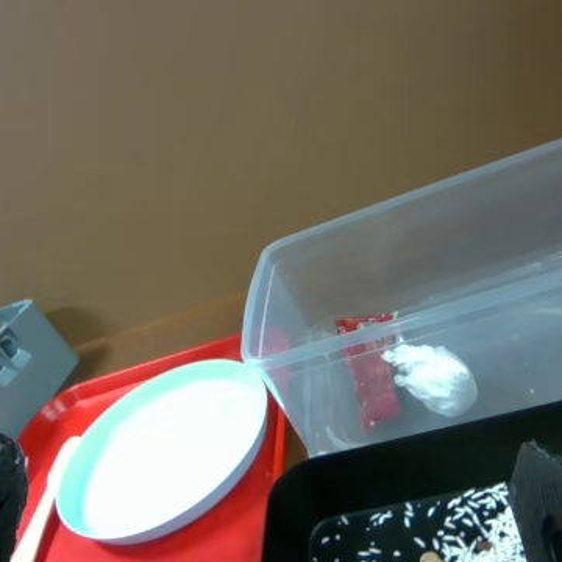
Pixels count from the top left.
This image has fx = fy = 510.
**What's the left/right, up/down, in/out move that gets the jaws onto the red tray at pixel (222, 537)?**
Left: 3.0 cm / down: 21.1 cm / forward: 15.1 cm

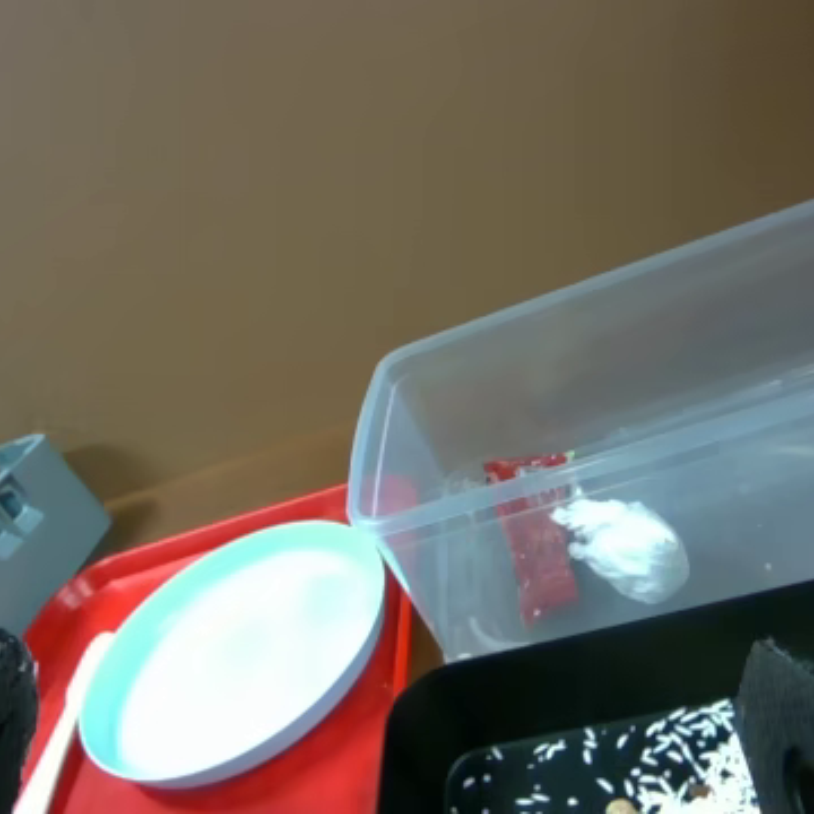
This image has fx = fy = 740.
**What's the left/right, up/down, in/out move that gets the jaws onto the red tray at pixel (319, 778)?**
Left: 3.0 cm / down: 21.1 cm / forward: 15.1 cm

